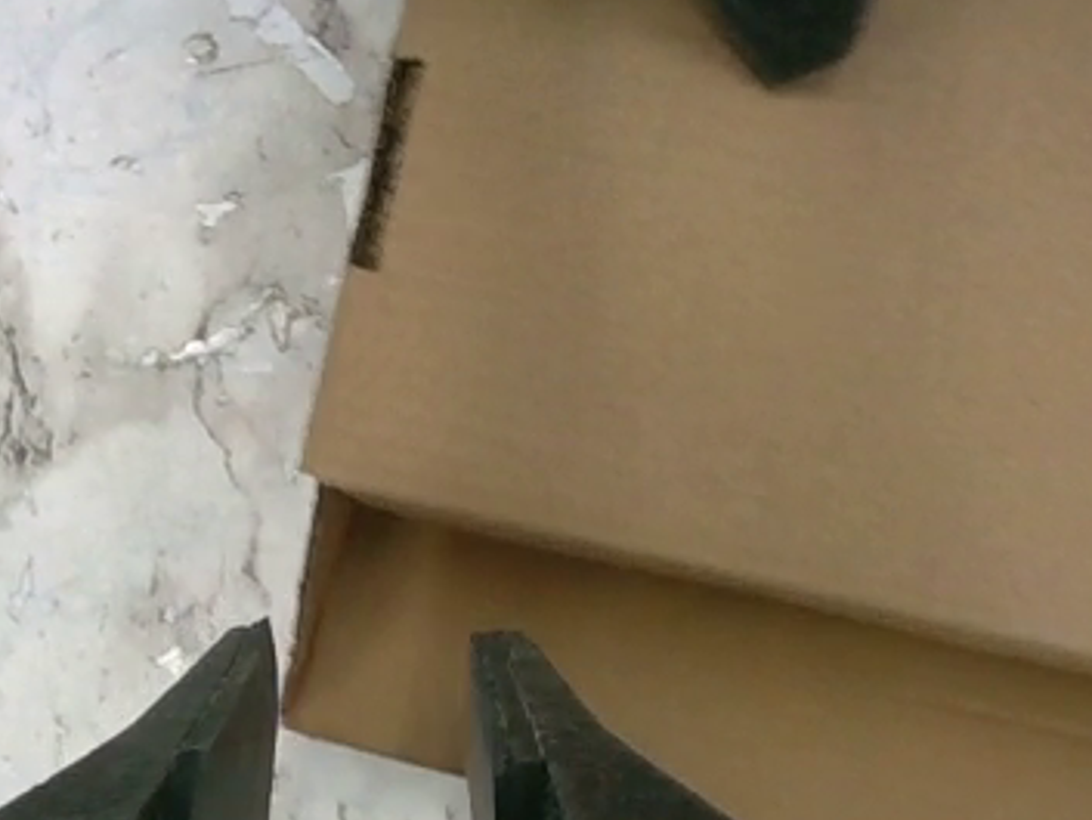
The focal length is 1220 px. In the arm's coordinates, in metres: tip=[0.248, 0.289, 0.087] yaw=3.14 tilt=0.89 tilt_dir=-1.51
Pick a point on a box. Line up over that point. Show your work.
Box: at (920, 419)
Spot straight below the gripper: (410, 609)
Offset right in the picture ~ 0.072 m
Offset up in the picture ~ 0.028 m
Picture right, in the arm's axes = (cos(yaw), sin(yaw)) = (cos(3.14), sin(3.14)) = (-1.000, 0.002)
Picture up, in the arm's axes = (-sin(yaw), cos(yaw)) = (-0.002, -1.000)
Move = offset right * picture right + offset up * picture up = 0.072 * (-1.000, 0.002) + 0.028 * (-0.002, -1.000) = (-0.072, -0.028) m
Goal = tip + move = (0.248, 0.289) + (-0.072, -0.028) = (0.176, 0.261) m
Distance to move = sqrt((-0.072)**2 + (-0.028)**2) = 0.077 m
Already lined up (within 0.02 m)? 0.077 >= 0.02, so no
